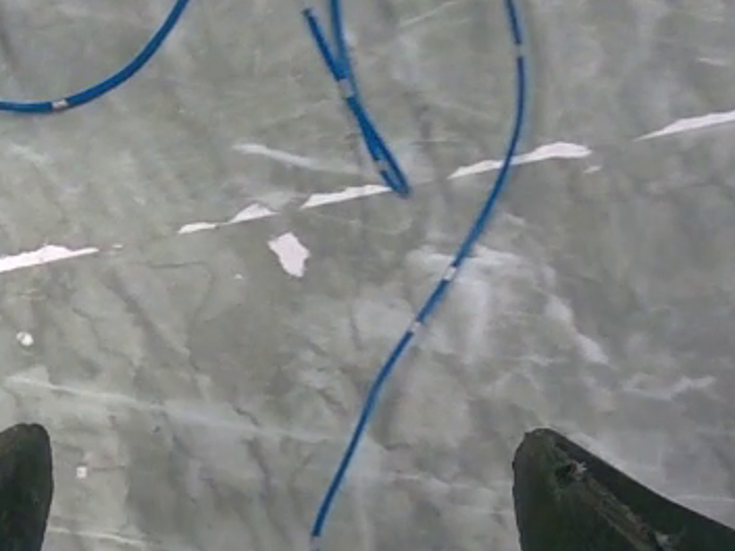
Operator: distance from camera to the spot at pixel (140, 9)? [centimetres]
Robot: 17.0 cm
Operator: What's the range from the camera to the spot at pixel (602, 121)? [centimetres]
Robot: 18.5 cm
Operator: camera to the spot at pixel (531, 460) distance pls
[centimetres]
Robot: 13.7 cm
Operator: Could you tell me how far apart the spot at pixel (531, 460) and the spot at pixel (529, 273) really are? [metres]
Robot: 0.057 m
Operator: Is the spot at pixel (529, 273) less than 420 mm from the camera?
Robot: yes
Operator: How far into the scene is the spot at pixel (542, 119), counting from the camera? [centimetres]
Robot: 18.3 cm
